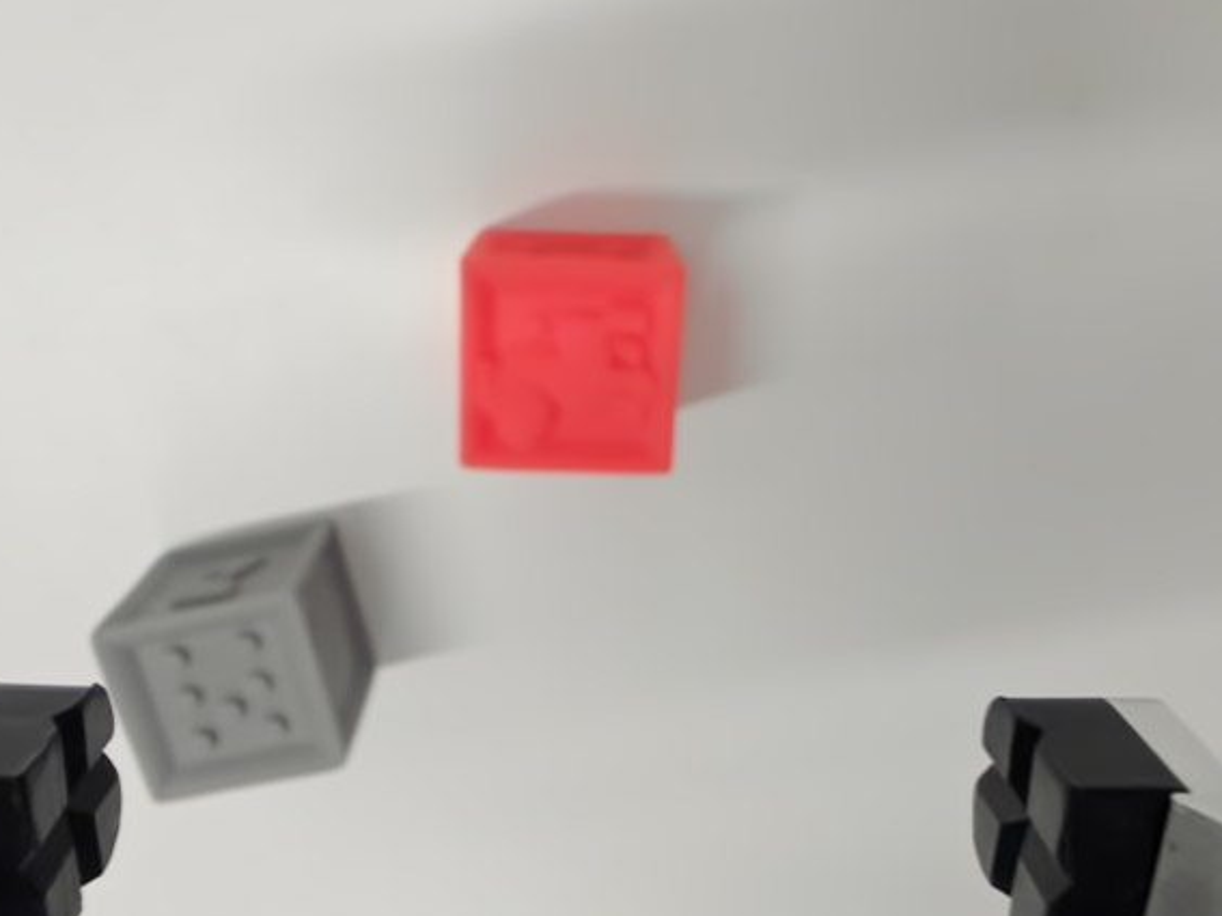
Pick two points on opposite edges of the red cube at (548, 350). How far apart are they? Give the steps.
Physical span: about 5.2 cm
Edge pixels: (463, 348), (677, 355)
Apparent span = sqrt((677 - 463)^2 + (355 - 348)^2) = 214 px
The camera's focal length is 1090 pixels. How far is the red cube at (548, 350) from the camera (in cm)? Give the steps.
Distance from the camera = focal length * physical span / apparent span = 1090 * 5.2 / 214 = 26.5 cm
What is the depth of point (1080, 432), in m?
0.32
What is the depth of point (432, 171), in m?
0.30
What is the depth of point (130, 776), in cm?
35.8
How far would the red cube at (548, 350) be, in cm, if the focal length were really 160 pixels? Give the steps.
Distance from the camera = focal length * physical span / apparent span = 160 * 5.2 / 214 = 3.9 cm
